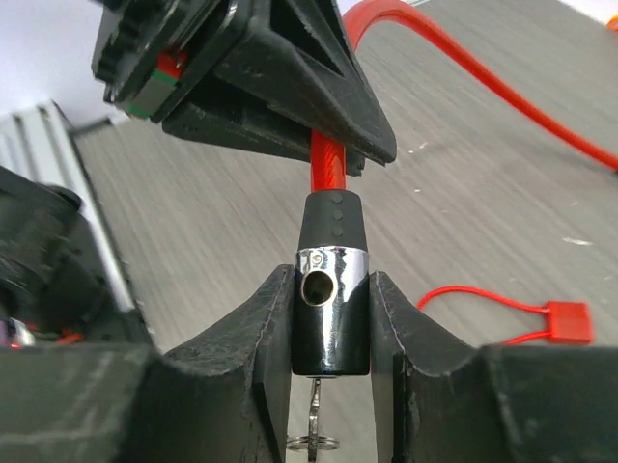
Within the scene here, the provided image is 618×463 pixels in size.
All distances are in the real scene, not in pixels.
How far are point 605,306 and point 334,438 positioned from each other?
25.4 centimetres

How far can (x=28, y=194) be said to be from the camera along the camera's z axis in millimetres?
285

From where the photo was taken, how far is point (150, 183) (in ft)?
1.544

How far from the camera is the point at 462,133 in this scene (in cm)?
46.9

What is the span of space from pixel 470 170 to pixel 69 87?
0.513 metres

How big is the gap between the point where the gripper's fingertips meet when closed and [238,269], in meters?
0.259

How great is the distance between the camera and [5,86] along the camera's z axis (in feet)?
1.748

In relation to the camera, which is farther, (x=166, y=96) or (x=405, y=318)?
(x=166, y=96)

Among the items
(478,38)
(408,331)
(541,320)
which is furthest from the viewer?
(478,38)

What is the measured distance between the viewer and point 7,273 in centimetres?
26.6

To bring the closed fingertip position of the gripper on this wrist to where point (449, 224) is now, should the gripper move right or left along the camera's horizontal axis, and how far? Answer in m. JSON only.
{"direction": "right", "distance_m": 0.129}

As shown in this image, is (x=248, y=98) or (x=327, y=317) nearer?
(x=327, y=317)

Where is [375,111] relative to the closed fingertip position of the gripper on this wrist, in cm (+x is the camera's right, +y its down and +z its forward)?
(1.7, -6.4, 1.1)

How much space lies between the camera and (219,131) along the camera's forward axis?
150 mm

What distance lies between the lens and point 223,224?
0.428 meters

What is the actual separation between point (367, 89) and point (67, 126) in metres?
0.517

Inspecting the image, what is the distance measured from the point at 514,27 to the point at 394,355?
65.9 centimetres

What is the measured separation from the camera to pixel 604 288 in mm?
346

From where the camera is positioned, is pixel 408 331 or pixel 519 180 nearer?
pixel 408 331

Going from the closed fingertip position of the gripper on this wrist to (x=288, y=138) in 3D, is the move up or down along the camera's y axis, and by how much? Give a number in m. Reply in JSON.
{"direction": "up", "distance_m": 0.052}

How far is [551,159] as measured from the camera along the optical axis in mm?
434

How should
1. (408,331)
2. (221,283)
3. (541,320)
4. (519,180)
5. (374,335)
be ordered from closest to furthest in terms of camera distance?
1. (408,331)
2. (374,335)
3. (541,320)
4. (221,283)
5. (519,180)

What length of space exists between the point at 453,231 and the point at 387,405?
34.2 centimetres

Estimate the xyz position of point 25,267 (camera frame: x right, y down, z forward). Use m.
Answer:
(-0.178, 0.023, 0.275)

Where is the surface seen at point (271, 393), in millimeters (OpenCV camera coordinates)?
(-7, 31, 82)

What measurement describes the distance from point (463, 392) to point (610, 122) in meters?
0.555

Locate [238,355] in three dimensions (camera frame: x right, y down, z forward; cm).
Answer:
(-1.2, 2.2, 7.4)
